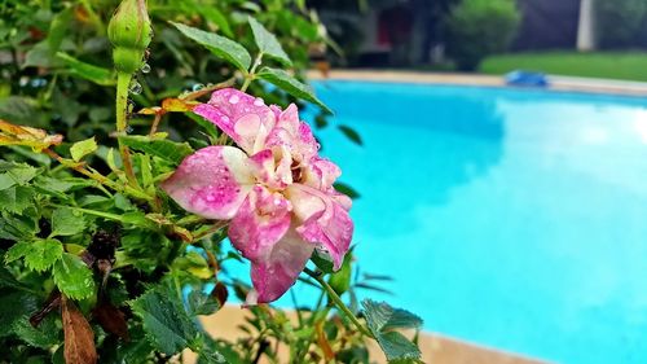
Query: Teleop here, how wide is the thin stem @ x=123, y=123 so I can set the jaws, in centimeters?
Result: 0.3
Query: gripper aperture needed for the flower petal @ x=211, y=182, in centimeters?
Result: 1.8
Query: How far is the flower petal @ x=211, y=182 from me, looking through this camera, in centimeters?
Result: 28.9
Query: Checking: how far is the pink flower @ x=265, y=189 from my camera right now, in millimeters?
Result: 285
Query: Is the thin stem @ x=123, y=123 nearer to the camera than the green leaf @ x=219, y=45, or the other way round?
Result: thin stem
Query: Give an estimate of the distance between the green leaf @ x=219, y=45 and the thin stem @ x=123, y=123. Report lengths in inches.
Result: 2.3
